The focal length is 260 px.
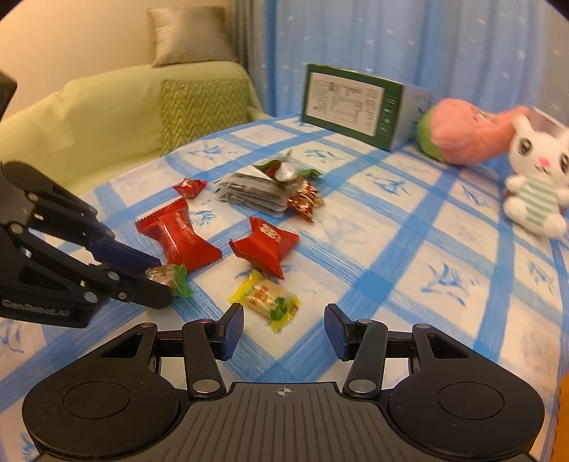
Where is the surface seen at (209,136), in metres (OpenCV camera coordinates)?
(-0.125, -0.187, 0.417)

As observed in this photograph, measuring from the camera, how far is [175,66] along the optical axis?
95.6 centimetres

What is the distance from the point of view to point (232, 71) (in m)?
1.088

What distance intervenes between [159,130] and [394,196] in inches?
44.09

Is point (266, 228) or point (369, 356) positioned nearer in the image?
point (369, 356)

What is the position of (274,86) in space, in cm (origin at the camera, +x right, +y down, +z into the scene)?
(-4.1, -79.8, 116.7)

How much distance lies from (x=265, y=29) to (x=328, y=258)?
1.307 m

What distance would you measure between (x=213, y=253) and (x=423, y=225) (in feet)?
0.724

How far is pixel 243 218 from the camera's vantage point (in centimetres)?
25.9

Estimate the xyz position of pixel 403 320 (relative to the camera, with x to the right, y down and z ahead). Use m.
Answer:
(0.089, 0.055, 0.179)

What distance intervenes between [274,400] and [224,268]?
164 millimetres

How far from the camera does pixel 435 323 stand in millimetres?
176

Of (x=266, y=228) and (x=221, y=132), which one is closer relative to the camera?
(x=266, y=228)

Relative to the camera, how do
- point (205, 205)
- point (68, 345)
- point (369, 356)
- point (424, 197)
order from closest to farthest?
point (369, 356), point (68, 345), point (205, 205), point (424, 197)

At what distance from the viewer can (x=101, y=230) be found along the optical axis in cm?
14.6

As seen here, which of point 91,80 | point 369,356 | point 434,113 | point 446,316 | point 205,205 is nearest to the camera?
point 369,356

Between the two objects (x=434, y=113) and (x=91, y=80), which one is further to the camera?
(x=91, y=80)

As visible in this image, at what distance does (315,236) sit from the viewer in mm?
244

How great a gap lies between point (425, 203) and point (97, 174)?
1.239 m

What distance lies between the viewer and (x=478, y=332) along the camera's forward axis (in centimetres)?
16.7

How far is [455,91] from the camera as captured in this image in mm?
524

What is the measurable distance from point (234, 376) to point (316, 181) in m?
0.244

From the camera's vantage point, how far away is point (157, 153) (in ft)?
3.642
